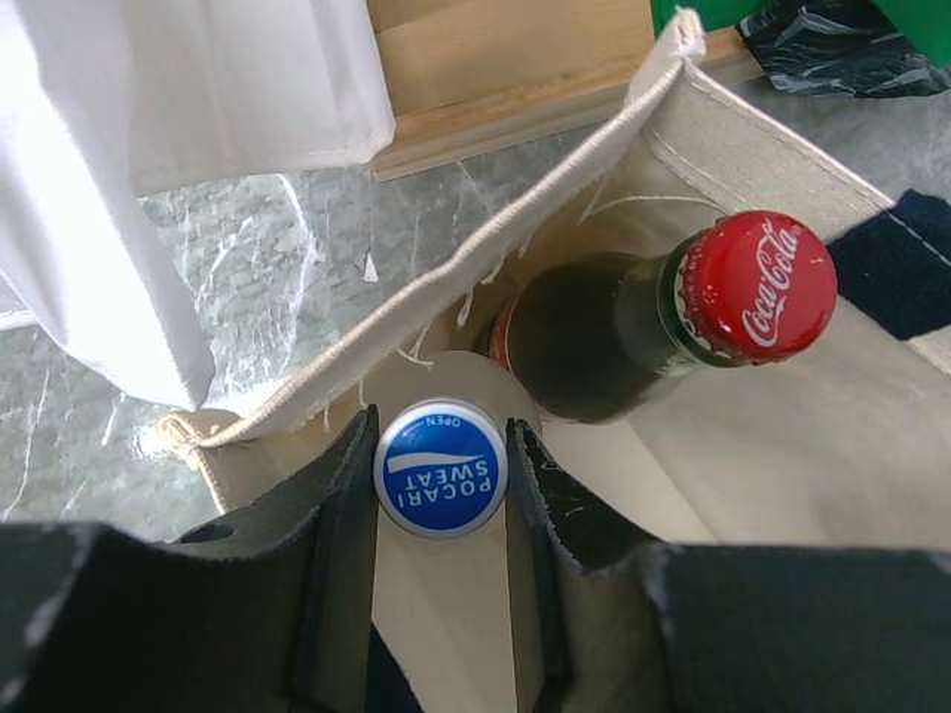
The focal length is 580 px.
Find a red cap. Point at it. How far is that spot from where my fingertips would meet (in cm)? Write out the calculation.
Where the fingertips would meet: at (450, 429), depth: about 14.9 cm
Red cap: at (758, 274), depth: about 10.1 cm
Forward = object depth - fingertip depth = 10.1 - 14.9 = -4.8 cm
Right of the fingertips: about 5.5 cm
Down from the fingertips: about -3.3 cm
Total distance = sqrt(forward^2 + right^2 + down^2) = sqrt((-4.8)^2 + 5.5^2 + (-3.3)^2) = 8.0 cm
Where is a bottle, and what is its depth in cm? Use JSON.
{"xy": [599, 334], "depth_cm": 16.3}
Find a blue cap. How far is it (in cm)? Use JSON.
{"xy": [440, 467], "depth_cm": 10.7}
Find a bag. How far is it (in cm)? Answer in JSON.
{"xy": [823, 446], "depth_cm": 23.8}
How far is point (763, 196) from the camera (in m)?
0.141
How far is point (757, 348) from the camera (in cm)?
10.1
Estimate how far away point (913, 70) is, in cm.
35.4
